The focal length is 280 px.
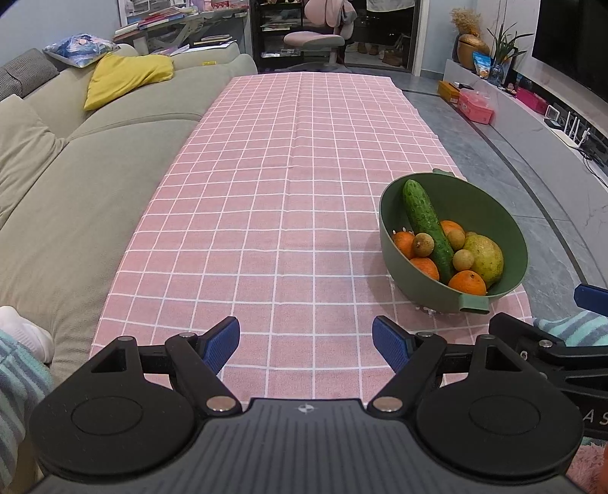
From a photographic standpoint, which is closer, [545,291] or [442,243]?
[442,243]

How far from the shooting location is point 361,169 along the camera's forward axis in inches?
19.33

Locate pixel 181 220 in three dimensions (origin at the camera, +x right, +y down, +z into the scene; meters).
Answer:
(-0.197, -0.054, 0.416)

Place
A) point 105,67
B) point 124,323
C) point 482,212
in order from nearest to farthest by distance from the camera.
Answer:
point 124,323 < point 482,212 < point 105,67

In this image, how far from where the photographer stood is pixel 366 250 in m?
0.371

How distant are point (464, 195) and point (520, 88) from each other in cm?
207.8

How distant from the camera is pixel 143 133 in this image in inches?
25.72

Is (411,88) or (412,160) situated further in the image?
(411,88)

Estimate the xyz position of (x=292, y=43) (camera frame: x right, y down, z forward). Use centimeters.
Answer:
(-10.5, -168.1, 180.5)

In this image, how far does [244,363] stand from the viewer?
0.277m

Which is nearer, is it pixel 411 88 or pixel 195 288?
pixel 195 288

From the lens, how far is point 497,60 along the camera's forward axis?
1.503 meters

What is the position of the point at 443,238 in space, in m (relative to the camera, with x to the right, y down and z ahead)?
(0.165, -0.020, 0.311)

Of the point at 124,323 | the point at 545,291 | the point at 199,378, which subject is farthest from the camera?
the point at 545,291

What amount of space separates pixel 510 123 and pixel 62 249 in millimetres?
2337

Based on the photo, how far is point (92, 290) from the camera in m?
0.348

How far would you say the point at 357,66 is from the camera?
2.605m

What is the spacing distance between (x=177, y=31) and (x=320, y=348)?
2.188 m

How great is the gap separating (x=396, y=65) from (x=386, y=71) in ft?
1.576

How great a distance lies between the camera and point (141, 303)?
1.051 ft

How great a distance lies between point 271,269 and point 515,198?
135.3 centimetres

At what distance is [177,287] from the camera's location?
33.7 centimetres

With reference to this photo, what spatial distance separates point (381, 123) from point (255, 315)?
0.556 metres
